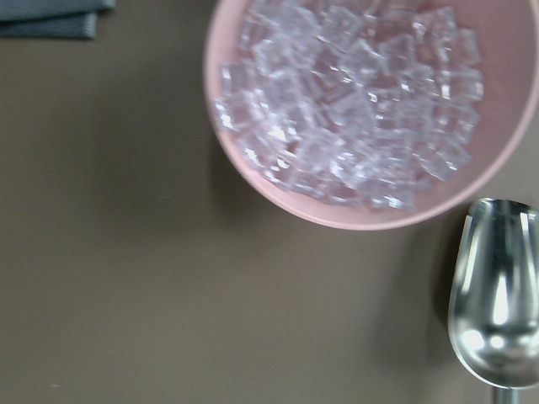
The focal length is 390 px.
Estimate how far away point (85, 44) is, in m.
0.334
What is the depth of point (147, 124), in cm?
34.0
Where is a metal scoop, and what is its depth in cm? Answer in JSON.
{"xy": [493, 319], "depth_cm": 31.9}
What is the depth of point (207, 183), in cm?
34.3
